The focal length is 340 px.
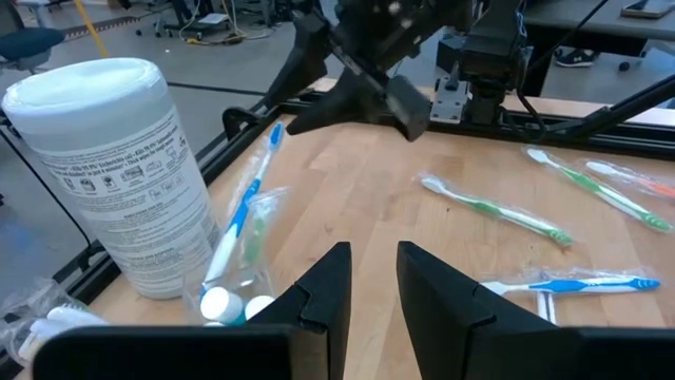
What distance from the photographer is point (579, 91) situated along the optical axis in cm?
253.8

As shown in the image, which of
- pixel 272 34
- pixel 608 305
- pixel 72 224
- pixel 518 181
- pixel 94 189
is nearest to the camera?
pixel 94 189

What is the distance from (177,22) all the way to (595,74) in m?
4.51

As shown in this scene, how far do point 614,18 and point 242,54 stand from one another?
3.43 metres

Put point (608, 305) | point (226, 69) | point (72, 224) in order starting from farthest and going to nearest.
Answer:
point (226, 69), point (72, 224), point (608, 305)

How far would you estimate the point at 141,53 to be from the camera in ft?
12.63

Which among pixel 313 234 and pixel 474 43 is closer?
pixel 313 234

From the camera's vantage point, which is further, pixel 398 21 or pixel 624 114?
pixel 624 114

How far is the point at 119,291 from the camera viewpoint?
360 millimetres

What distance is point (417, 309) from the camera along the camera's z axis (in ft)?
0.28

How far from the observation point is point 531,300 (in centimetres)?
32.8

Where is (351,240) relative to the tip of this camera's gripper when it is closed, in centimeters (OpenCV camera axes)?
(0.3, 3.5, 29.0)

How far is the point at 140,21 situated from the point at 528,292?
5.72m

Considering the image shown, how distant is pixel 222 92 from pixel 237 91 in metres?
0.19

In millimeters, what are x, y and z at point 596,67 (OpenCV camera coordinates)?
(2187, -1078, 2884)

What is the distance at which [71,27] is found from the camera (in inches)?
147.34

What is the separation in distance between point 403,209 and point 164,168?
27.7cm

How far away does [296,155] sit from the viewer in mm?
545

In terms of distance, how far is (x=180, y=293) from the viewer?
1.139 ft

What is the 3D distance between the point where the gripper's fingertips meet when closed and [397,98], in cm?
17.6

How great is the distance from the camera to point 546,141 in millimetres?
525

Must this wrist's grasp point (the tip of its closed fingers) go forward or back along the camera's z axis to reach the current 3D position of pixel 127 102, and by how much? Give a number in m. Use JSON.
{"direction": "forward", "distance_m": 0.130}

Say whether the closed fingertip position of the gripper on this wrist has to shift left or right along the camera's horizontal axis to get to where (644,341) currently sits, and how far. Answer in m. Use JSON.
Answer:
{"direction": "right", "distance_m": 0.021}

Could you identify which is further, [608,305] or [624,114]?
[624,114]

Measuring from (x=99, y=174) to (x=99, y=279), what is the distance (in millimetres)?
174

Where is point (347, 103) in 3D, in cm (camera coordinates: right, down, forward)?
(0.6, -7.6, 29.1)

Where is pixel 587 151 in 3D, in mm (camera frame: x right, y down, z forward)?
(373, -63, 509)
